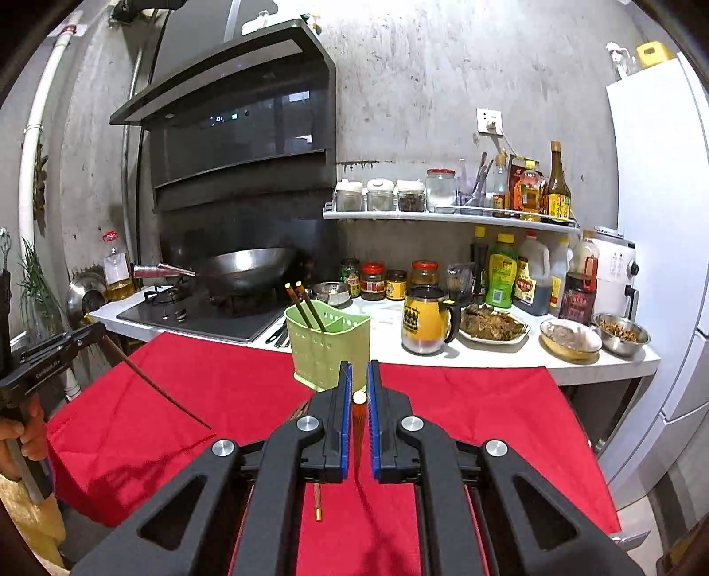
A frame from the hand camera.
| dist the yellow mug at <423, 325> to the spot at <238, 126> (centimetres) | 92.7 |
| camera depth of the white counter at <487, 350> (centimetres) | 57.9 |
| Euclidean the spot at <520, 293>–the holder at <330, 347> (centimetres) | 69.0 |
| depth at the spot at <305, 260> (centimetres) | 96.9 |
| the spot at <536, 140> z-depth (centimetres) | 65.6 |
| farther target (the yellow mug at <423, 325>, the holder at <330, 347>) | yellow mug |
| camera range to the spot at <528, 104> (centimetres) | 61.1 |
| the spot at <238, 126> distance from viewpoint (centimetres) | 77.6 |
